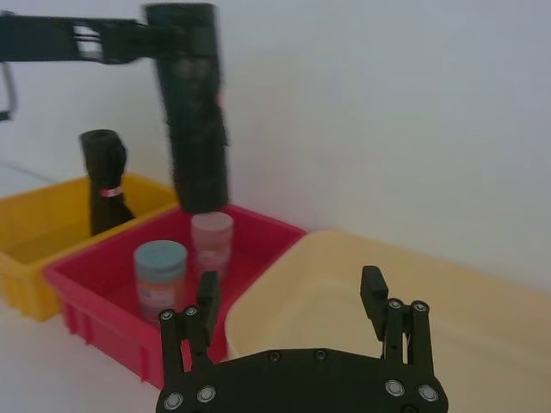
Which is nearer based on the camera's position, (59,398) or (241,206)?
(59,398)

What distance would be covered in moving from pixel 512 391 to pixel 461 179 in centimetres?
21.8

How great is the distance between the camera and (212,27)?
24.1 cm

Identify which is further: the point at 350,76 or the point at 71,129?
the point at 71,129

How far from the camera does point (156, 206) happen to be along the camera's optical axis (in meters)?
0.522

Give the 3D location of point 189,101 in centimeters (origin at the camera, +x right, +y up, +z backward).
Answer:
(-6.4, 7.7, -24.8)

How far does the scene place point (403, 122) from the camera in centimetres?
36.0

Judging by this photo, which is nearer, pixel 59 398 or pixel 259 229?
pixel 59 398

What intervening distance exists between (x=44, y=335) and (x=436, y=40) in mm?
474

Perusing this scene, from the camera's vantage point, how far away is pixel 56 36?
201 mm

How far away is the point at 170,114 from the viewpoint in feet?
0.835

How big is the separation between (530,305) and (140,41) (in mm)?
440

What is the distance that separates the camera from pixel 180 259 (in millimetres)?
330

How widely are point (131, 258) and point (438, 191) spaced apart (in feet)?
1.179

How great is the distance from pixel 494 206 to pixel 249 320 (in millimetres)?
273

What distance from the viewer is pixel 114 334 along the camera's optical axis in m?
0.290

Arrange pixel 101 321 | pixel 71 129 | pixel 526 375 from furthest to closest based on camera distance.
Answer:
pixel 71 129 → pixel 526 375 → pixel 101 321

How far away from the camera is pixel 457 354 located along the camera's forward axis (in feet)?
1.205

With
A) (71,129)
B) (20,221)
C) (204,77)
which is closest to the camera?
(204,77)

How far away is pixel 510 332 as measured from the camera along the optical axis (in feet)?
1.228

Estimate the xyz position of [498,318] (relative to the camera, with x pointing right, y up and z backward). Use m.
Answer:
(0.249, -0.126, -0.376)

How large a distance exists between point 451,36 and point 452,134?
0.091 metres

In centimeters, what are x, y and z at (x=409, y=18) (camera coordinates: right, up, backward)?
(12.7, 18.1, -32.2)
